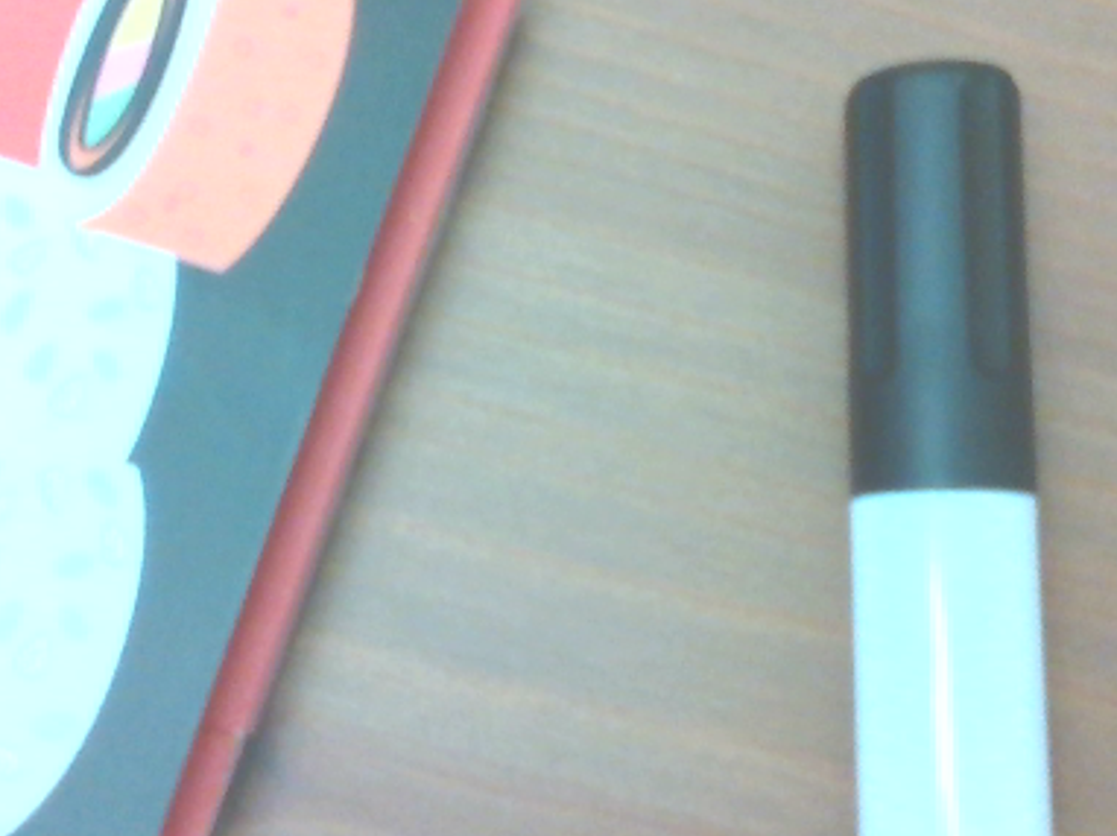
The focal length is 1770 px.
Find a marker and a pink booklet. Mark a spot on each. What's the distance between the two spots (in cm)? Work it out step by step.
Marker: pixel (945, 510), depth ≈ 13.2 cm
Pink booklet: pixel (42, 109), depth ≈ 14.2 cm
Gap in the image plane ≈ 7.7 cm
Depth gap = 14.2 - 13.2 = 1.0 cm
Total distance = sqrt(gap in the image plane^2 + depth gap^2) = sqrt(7.7^2 + 1.0^2) = 7.8 cm
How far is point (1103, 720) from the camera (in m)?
0.150
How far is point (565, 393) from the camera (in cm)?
15.3
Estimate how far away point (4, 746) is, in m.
0.137
